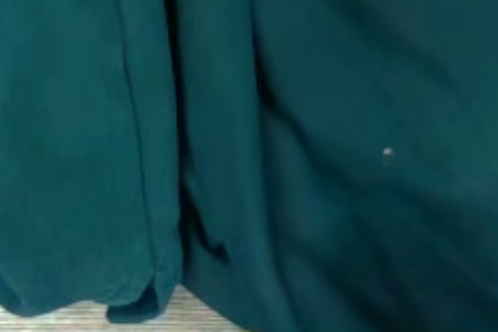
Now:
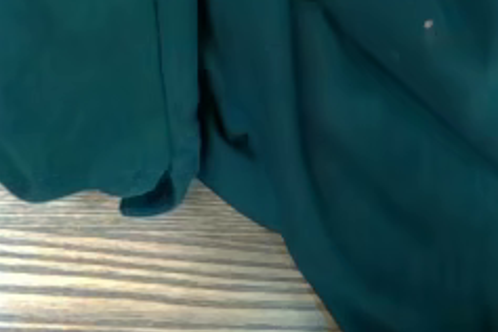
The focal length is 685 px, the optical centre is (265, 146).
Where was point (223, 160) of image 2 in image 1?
[204, 267]
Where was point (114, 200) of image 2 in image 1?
[101, 307]
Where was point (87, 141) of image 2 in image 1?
[76, 258]
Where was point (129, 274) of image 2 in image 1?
out of view
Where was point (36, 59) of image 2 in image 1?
[32, 184]
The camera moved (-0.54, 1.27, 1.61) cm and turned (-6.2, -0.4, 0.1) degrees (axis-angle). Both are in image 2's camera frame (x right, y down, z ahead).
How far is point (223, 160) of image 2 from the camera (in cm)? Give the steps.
In image 1: (204, 267)
Lens distortion: small
Without the rotation = (204, 267) rotated by (6.2, 0.4, -0.1) degrees = (210, 192)
Disparity in y = 192 - 160 = 32 px
Pixels from centre = 192 - 146 = 46 px
Depth = (focal length * move down - pixels from centre * move ahead) / disparity = (685 * 1.27 - 46 * 1.61) / 32 = (869.95 - 74.06) / 32 = 795.89 / 32 = 24.9 cm
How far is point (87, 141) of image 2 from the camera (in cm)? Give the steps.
In image 1: (76, 258)
Lens distortion: small
Without the rotation = (76, 258) rotated by (6.2, 0.4, -0.1) degrees = (83, 183)
Disparity in y = 183 - 141 = 42 px
Pixels from centre = 183 - 146 = 37 px
Depth = (focal length * move down - pixels from centre * move ahead) / disparity = (685 * 1.27 - 37 * 1.61) / 42 = (869.95 - 59.57) / 42 = 810.38 / 42 = 19.3 cm
